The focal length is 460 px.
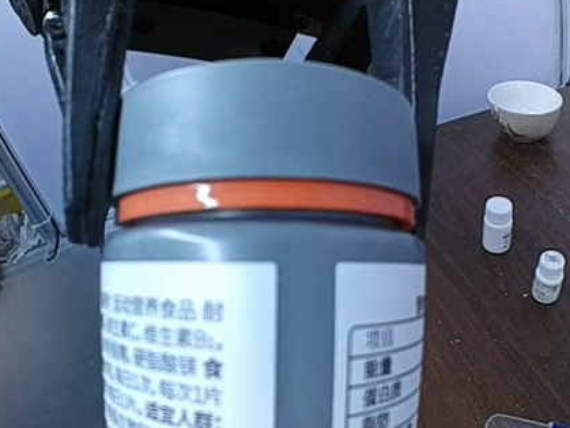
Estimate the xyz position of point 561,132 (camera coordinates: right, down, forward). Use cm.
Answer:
(43.9, -13.6, 63.9)

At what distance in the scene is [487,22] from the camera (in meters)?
0.712

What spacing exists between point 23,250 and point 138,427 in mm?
800

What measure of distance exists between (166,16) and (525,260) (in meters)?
0.473

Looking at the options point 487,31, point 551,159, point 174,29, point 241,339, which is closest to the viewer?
point 241,339

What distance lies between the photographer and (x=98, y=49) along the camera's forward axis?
0.064 metres

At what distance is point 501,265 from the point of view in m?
0.470

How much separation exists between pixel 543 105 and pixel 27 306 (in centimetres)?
84.2

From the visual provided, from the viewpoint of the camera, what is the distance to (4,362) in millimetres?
523

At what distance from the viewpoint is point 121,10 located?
0.066 metres

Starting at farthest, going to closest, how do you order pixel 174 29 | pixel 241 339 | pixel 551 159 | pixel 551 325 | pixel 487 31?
pixel 487 31 → pixel 551 159 → pixel 551 325 → pixel 174 29 → pixel 241 339

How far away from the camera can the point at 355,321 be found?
0.051 metres

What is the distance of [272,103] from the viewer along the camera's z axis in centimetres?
5.2

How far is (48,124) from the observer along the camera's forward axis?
63.7cm

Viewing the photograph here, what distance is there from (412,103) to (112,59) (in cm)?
5.5

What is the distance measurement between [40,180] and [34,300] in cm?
19.9

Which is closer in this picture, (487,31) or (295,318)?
(295,318)

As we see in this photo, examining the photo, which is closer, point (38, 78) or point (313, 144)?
point (313, 144)

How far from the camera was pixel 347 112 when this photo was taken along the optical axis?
0.054 m

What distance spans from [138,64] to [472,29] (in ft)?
1.804

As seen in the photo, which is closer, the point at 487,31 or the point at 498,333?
the point at 498,333

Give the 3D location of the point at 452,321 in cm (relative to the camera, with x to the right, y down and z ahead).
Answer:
(16.8, 10.4, 43.2)

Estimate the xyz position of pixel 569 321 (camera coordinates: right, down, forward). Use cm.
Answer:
(28.4, 10.0, 39.1)
